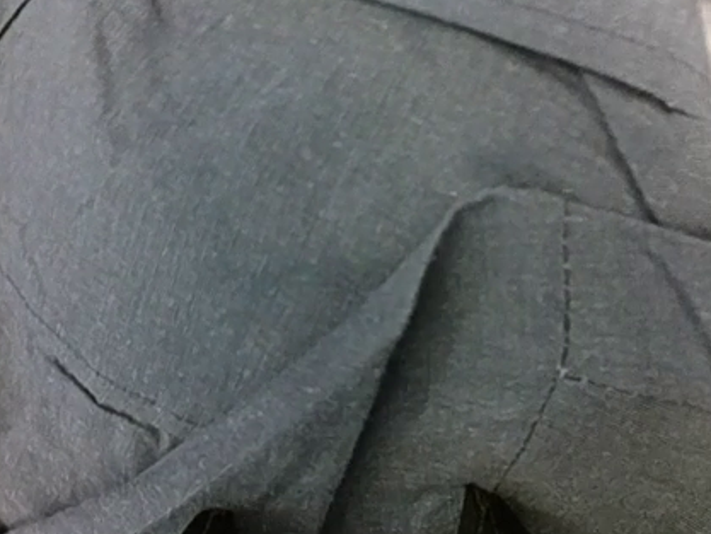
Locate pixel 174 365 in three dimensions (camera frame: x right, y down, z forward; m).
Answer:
(-0.035, 0.019, 0.110)

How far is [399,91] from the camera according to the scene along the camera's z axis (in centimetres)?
10.1

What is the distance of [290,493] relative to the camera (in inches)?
4.06

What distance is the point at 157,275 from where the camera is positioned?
11.0cm

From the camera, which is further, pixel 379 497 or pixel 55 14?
pixel 55 14

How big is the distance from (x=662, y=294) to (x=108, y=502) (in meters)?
0.116

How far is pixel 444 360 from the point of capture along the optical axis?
9.8 centimetres

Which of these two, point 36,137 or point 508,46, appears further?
point 36,137

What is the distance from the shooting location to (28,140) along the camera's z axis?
4.76 inches

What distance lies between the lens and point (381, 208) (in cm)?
10.1

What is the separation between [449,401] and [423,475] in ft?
0.046

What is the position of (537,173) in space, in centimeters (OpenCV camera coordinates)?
(3.1, -1.6, 9.5)

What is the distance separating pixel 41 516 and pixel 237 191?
9.2cm

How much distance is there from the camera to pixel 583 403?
92 mm

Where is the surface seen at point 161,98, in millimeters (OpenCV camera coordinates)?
(-39, -34, 112)

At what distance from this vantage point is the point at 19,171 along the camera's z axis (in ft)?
0.399

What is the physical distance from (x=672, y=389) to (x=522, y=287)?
32 millimetres

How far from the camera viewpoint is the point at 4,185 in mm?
123

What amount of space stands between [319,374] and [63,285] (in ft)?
0.199

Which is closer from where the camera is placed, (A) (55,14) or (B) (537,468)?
(B) (537,468)

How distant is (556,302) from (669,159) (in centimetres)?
3.1
